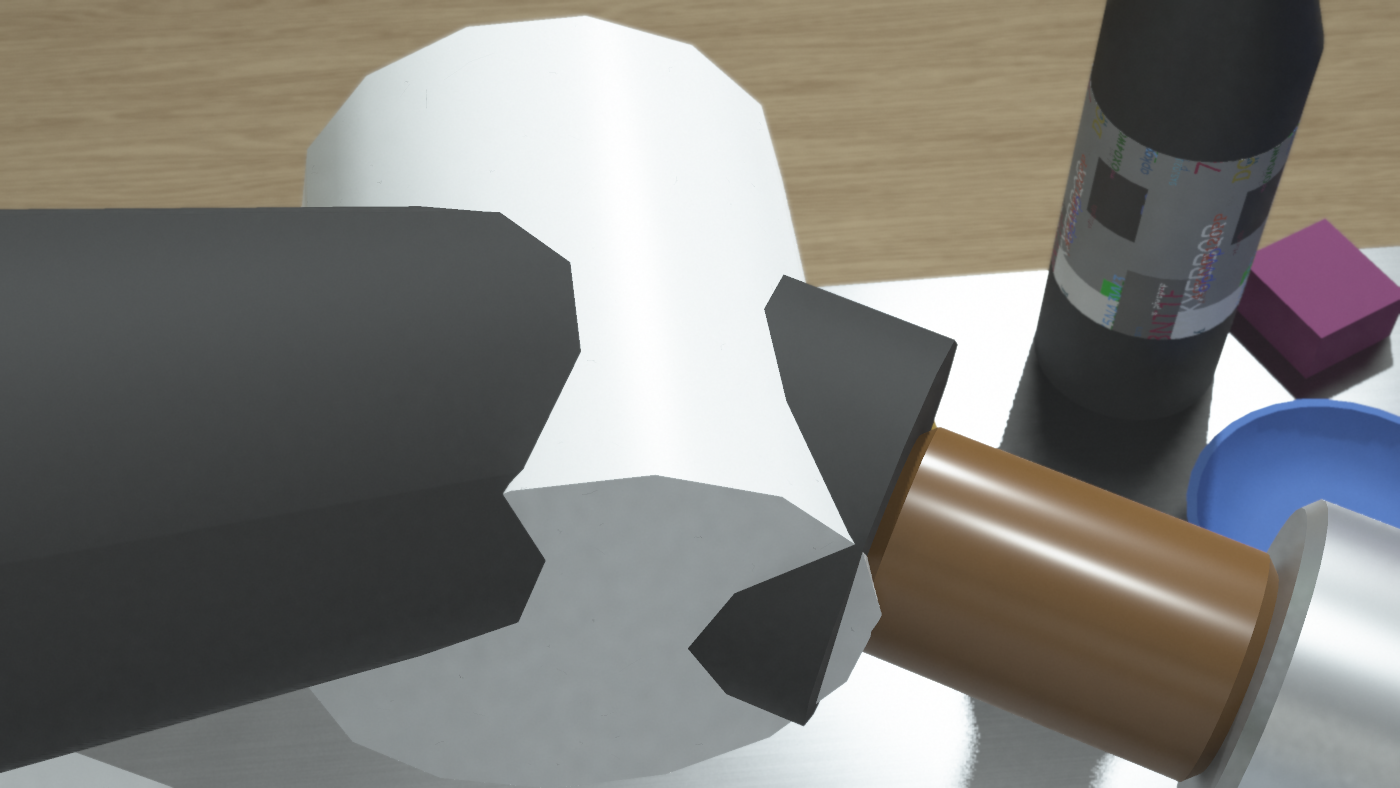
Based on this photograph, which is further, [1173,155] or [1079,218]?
[1079,218]

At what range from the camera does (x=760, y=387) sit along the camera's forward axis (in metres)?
0.356

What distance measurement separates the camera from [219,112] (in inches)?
68.82

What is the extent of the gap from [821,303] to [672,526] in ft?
0.212

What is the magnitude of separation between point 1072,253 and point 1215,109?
8.2 centimetres

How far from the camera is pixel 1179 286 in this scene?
0.579 meters

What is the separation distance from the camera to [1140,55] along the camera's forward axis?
1.727ft

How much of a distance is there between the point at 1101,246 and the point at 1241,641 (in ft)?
0.773

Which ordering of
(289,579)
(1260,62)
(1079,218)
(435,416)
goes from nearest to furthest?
(289,579) < (435,416) < (1260,62) < (1079,218)

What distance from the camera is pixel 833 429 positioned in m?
0.360

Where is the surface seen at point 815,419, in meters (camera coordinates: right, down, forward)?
(0.021, 0.005, 0.361)

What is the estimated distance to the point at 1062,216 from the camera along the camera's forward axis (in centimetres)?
59.9

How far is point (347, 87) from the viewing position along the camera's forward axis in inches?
69.67

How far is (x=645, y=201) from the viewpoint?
0.375m

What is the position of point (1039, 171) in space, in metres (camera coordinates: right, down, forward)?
(0.295, -0.194, 1.709)

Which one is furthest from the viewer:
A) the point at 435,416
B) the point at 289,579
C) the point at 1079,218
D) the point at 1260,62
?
the point at 1079,218

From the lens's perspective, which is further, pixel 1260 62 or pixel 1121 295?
pixel 1121 295

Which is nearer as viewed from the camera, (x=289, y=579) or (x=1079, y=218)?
(x=289, y=579)

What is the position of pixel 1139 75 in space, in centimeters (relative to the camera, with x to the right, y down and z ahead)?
(11.8, -8.6, 52.8)

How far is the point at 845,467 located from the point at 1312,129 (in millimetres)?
1500

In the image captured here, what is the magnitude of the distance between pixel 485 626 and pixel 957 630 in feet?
0.294

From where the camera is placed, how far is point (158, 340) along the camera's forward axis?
277mm

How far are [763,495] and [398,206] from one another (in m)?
0.092
